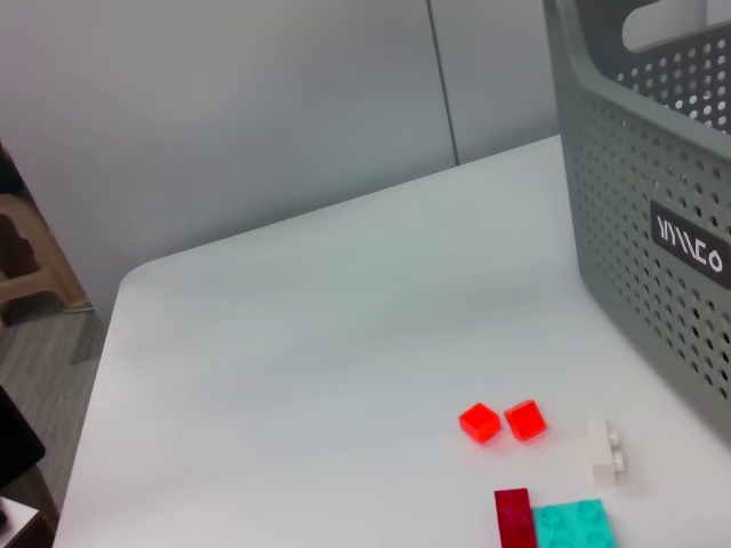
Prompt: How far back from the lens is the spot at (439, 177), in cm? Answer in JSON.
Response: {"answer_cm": 67.0}

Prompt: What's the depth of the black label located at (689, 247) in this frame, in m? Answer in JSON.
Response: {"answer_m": 0.297}

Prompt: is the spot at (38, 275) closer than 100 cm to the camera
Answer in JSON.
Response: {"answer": false}

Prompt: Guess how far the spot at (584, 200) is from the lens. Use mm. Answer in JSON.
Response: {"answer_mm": 401}

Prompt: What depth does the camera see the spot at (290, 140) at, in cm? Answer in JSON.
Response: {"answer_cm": 66.3}

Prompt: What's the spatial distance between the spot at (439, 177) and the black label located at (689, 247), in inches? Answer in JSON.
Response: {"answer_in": 15.3}

